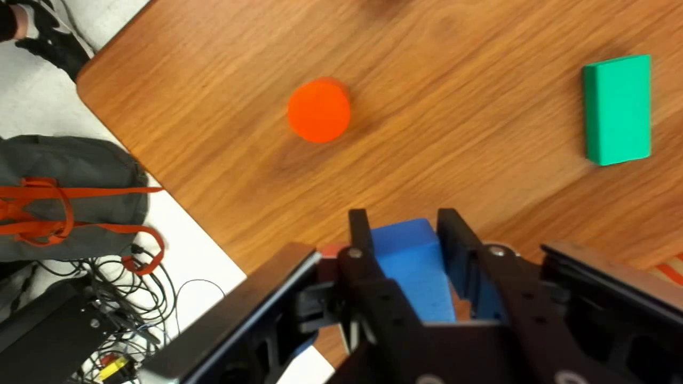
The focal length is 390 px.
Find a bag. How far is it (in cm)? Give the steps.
Pixel: (74, 190)
Edges: (80, 258), (83, 138)
Span in pixels = √((83 − 80)² + (258 − 138)²) = 120 px
Real span ≈ 30.2 cm
Distance = focal length × real span / span in pixels = 390 × 30.2 / 120 = 98.2 cm
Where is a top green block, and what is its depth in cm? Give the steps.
Pixel: (615, 78)
Edges: (616, 59), (618, 163)
Span in pixels = √((618 − 616)² + (163 − 59)²) = 104 px
Real span ≈ 6.1 cm
Distance = focal length × real span / span in pixels = 390 × 6.1 / 104 = 22.9 cm
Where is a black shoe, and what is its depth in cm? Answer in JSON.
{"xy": [57, 46], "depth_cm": 87.8}
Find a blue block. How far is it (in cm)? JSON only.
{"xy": [404, 240], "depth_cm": 16.0}
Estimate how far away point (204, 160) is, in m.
0.269
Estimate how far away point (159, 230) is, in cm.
114.0
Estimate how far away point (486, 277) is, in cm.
11.5
